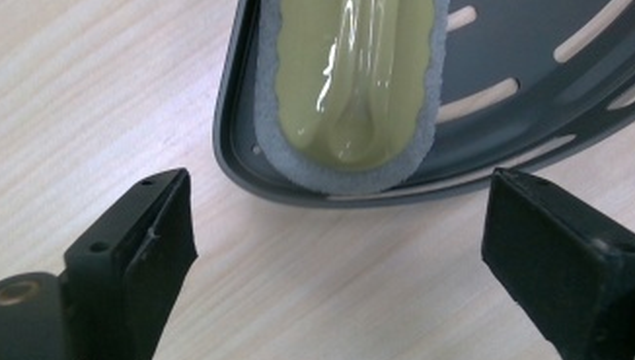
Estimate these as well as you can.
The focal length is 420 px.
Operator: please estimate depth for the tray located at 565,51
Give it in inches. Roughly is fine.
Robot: Roughly 8 inches.
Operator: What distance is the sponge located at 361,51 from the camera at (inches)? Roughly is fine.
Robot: Roughly 6 inches.
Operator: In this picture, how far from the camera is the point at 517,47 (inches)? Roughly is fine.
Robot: Roughly 8 inches.
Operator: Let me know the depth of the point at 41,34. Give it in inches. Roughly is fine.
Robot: Roughly 8 inches.
